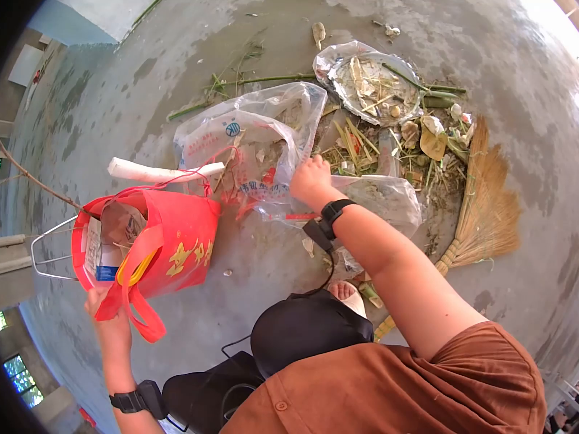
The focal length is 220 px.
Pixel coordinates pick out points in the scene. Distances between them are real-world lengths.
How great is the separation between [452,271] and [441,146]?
1.325 feet

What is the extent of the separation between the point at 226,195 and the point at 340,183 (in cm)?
35.1

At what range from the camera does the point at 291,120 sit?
0.650 m

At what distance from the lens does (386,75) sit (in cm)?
55.2

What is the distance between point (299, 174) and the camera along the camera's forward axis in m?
0.476

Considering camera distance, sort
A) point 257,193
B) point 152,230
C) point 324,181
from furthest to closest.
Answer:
point 257,193
point 324,181
point 152,230

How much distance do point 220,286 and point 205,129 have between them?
499 millimetres

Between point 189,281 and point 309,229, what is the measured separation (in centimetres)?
35.7

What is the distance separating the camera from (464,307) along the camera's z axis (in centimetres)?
16.7

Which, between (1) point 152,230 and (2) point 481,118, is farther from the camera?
(2) point 481,118

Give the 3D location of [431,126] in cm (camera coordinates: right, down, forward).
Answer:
(43.3, -28.2, 54.2)

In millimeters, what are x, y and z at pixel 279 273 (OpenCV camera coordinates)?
(-32, 176, 678)

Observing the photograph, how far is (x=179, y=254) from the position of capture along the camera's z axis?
0.375m

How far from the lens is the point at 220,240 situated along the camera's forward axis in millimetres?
691

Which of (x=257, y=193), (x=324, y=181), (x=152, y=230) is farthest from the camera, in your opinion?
(x=257, y=193)

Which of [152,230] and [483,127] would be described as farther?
[483,127]

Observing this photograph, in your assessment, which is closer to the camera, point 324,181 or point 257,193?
point 324,181

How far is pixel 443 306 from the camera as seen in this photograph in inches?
6.95

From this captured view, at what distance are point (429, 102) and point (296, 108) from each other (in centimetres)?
44.5

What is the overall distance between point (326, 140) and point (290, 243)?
0.322 metres

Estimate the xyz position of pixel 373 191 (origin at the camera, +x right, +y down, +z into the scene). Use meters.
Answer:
(0.227, -0.070, 0.572)

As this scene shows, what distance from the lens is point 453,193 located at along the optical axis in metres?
0.586

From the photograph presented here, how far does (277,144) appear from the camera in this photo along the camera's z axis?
0.662 meters
